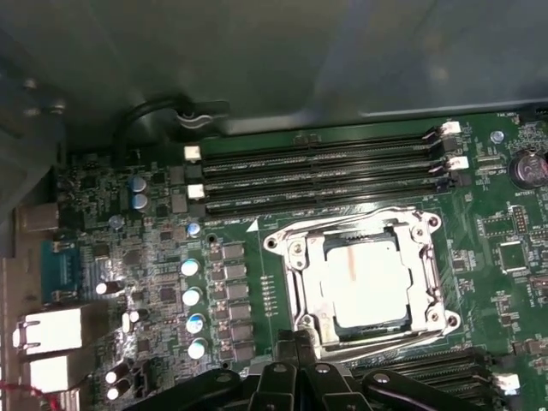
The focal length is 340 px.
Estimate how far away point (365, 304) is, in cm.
17.8
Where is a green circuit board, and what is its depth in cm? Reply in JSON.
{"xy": [491, 239], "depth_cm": 19.7}
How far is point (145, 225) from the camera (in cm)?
18.3
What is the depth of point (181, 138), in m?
0.19
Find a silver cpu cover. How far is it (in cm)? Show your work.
Position in the image: (362, 277)
Endpoints: (289, 297), (436, 269)
Size in pixels = √((436 - 289)² + (297 - 269)²) = 150 px
Real size ≈ 8.3 cm
Distance = focal length × real size / size in pixels = 340 × 8.3 / 150 = 18.8 cm
